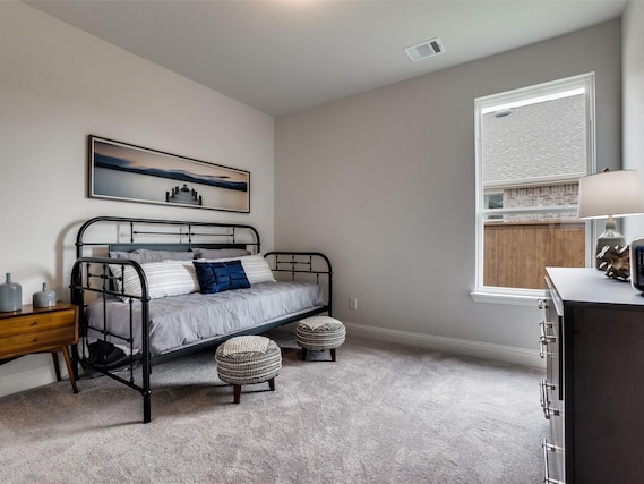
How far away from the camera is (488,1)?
2232mm

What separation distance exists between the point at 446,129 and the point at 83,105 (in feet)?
10.2

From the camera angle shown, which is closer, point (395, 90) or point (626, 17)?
point (626, 17)

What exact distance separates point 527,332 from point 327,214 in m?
2.28

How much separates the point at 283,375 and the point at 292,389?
0.25 meters

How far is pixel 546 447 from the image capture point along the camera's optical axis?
1.12m

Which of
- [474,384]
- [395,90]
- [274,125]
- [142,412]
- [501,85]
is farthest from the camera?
[274,125]

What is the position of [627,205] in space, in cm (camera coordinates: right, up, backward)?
(142, 17, -152)

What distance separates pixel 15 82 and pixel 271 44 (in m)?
1.83

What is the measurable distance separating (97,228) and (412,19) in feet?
9.64

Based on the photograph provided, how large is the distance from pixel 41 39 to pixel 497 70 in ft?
11.8

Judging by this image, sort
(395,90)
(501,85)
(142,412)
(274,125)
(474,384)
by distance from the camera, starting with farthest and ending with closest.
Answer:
(274,125) → (395,90) → (501,85) → (474,384) → (142,412)

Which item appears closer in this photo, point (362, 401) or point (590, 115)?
point (362, 401)

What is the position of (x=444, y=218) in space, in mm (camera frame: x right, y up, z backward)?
(1162, 225, -3130)

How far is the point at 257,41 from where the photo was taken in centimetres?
273

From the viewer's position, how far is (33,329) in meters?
2.08

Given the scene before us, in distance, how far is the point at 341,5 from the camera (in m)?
2.29

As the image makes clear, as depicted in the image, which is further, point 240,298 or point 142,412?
point 240,298

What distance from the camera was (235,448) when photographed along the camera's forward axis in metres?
1.66

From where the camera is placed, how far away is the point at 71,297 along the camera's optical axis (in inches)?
99.5

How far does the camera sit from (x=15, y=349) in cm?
201

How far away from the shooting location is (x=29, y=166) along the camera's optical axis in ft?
7.76

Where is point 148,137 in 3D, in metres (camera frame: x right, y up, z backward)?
(-1.59, 0.96, -3.07)
